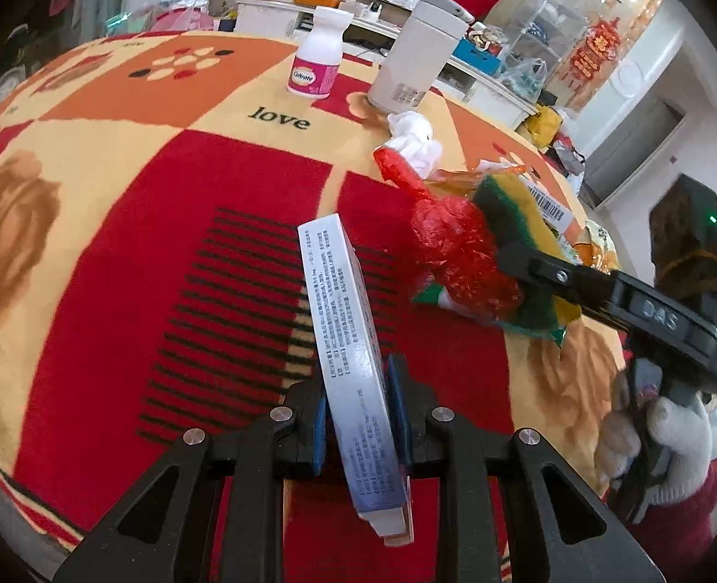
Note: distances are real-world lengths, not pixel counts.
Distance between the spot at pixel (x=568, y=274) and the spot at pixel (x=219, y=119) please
27.3cm.
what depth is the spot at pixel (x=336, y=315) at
9.3cm.
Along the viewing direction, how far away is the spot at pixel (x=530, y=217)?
14.0cm.
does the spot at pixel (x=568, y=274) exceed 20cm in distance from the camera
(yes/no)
No.
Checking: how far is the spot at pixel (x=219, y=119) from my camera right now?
19.4cm.
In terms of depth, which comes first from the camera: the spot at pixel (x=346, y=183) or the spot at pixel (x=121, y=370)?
The spot at pixel (x=121, y=370).
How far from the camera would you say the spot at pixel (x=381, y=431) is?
8.0cm.
